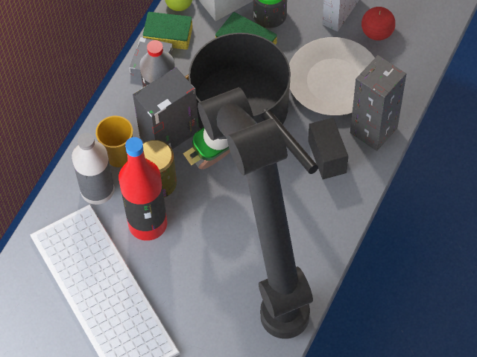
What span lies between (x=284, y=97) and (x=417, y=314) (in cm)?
89.8

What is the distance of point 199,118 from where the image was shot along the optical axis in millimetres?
2638

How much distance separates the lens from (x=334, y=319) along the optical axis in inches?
127.69

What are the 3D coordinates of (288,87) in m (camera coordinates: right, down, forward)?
(0.098, -0.178, 2.589)

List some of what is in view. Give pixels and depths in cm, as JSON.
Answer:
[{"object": "box", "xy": [167, 109], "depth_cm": 252.0}, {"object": "sponge", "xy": [168, 29], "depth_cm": 274.9}]

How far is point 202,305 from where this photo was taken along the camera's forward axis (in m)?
2.487

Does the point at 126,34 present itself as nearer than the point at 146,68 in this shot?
No

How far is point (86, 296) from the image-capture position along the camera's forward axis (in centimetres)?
248.1

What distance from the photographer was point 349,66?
2.735m

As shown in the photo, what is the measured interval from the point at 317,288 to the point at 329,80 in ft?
1.529

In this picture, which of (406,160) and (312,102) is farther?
(406,160)

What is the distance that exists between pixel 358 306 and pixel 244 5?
2.823 feet

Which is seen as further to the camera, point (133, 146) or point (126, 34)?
point (126, 34)

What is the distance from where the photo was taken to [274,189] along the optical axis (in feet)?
7.133

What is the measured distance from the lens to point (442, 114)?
138.62 inches

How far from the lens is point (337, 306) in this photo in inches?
128.32

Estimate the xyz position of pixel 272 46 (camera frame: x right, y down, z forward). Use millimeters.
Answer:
(67, -263, 2638)

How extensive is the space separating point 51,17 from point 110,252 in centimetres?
82.0
